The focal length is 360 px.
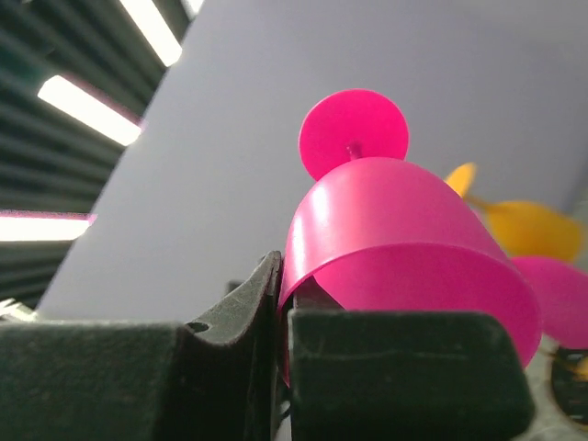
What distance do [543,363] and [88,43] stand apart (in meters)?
3.089

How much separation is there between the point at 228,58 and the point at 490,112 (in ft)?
1.840

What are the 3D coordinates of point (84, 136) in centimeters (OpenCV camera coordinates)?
(-172.4, -64.8, 284.6)

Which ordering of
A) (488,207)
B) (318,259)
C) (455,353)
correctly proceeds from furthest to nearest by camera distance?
(488,207) → (318,259) → (455,353)

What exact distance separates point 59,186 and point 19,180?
11.82 inches

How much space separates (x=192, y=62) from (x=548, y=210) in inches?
27.65

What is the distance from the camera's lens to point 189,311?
76.4cm

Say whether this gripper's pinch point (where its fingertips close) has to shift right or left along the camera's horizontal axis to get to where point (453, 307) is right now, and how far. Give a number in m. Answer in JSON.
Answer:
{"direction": "right", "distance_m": 0.065}

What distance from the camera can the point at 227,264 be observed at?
76.1 cm

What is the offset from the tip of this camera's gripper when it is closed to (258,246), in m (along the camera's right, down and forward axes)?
(-0.086, 0.043, 0.610)

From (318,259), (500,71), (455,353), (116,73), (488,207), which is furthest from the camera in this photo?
(116,73)

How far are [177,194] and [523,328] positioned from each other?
73.2 cm

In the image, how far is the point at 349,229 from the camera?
99 millimetres

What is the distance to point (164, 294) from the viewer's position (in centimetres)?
76.5

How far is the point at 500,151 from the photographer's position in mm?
749

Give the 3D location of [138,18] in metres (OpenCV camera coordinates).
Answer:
(-1.213, -1.484, 2.665)

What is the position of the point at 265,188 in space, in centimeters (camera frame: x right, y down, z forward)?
(-7.3, -6.1, 75.8)

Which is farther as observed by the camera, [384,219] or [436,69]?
[436,69]

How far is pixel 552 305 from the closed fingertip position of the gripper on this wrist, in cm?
33.9

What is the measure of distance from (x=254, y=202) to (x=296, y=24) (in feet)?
1.263

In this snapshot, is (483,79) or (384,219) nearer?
(384,219)

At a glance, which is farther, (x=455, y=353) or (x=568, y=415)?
(x=568, y=415)

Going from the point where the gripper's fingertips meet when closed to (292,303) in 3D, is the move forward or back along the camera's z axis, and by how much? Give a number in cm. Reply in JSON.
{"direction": "back", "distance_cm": 5.3}

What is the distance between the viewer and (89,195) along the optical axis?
316.4cm

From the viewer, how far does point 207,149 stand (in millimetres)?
760

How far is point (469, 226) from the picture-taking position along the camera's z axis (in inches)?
4.07

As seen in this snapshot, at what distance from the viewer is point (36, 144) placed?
2.575m
